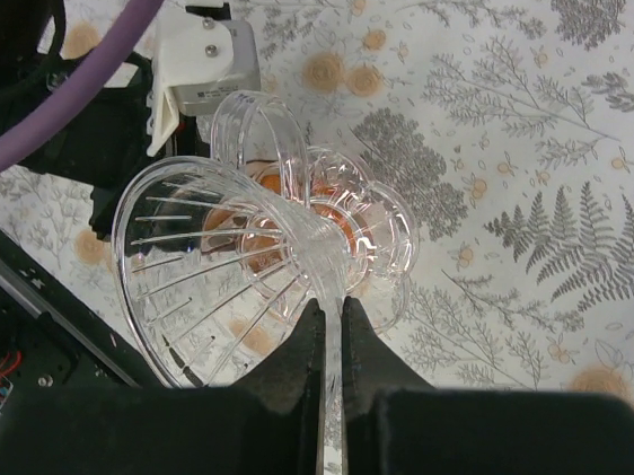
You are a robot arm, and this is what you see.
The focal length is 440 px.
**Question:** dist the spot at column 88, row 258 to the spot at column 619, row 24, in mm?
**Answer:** approx. 545 millimetres

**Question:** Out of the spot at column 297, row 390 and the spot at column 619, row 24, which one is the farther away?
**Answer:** the spot at column 619, row 24

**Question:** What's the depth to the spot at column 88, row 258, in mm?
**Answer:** approx. 481 millimetres

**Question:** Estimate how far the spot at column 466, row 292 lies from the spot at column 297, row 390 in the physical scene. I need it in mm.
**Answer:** approx. 330 millimetres

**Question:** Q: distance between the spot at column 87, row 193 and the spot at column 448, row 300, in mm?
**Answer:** approx. 390 millimetres

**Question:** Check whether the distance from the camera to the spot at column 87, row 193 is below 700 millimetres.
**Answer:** yes

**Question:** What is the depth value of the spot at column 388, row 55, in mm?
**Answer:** approx. 402 millimetres

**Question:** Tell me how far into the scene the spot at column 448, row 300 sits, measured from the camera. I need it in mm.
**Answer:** approx. 377 millimetres

